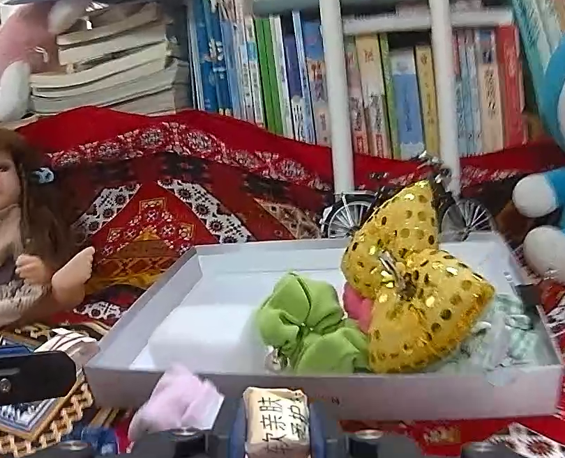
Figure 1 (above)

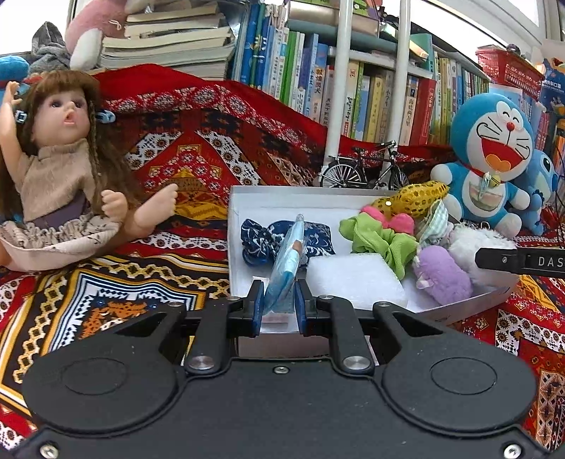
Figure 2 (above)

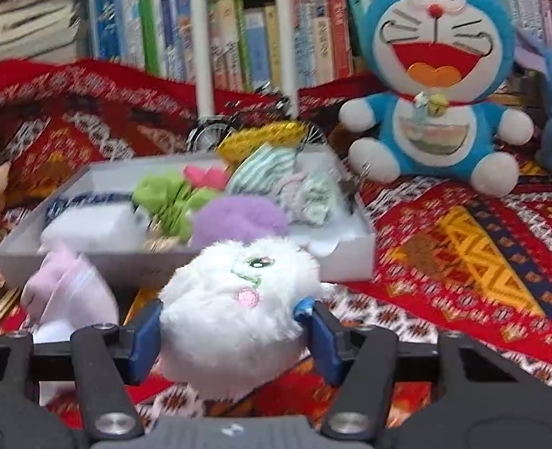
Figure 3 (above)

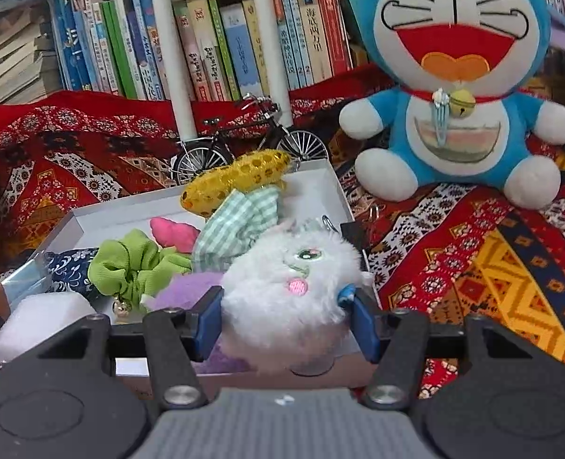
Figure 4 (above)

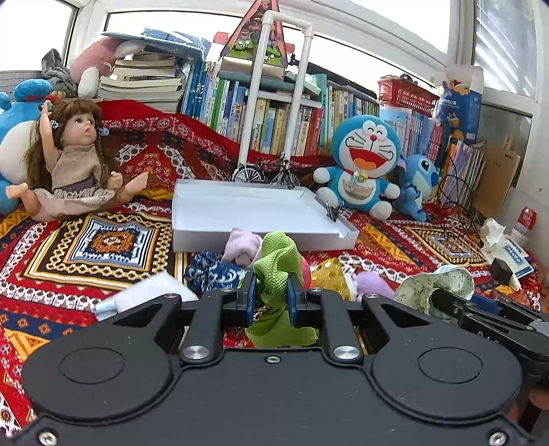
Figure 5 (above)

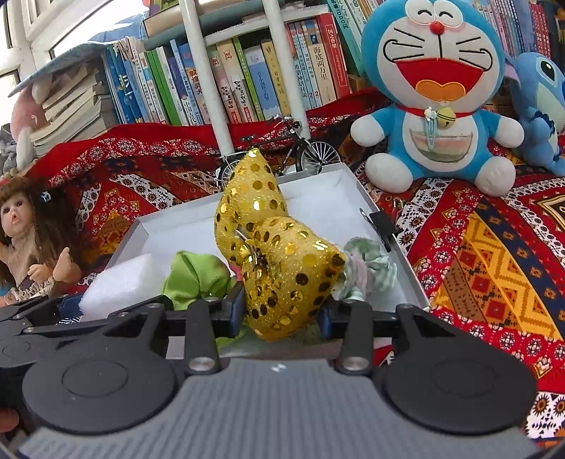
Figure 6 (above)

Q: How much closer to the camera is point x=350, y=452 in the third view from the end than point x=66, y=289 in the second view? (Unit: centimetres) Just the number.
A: 12.0
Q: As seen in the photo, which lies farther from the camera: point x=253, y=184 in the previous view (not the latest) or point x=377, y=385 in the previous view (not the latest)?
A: point x=253, y=184 in the previous view (not the latest)
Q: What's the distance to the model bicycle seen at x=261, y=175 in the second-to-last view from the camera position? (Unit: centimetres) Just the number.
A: 58.2
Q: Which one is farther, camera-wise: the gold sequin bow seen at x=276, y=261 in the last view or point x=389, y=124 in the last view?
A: point x=389, y=124 in the last view
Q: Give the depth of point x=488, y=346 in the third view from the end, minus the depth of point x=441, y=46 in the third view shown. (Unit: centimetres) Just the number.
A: -26.6
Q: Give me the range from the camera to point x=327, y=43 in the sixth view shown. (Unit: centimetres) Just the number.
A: 29.6
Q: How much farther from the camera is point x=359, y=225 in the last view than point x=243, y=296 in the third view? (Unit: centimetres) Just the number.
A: 11.5
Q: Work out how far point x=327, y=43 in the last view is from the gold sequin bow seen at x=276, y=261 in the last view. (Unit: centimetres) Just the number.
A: 32.8
